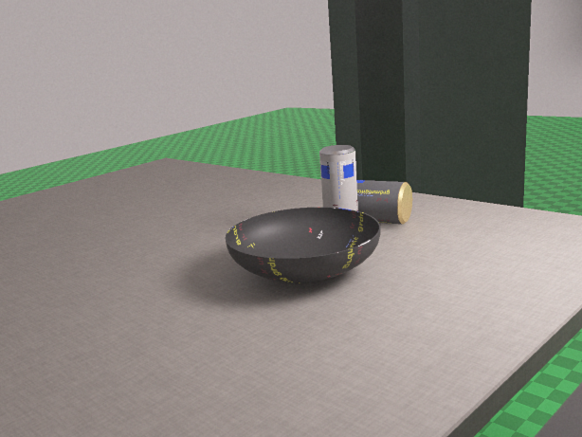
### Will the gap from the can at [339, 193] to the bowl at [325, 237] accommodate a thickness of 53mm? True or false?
False.

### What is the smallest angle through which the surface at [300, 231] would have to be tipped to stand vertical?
Roughly 48°.

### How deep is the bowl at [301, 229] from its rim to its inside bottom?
Roughly 55mm.

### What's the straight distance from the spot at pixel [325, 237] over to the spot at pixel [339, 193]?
Roughly 75mm.

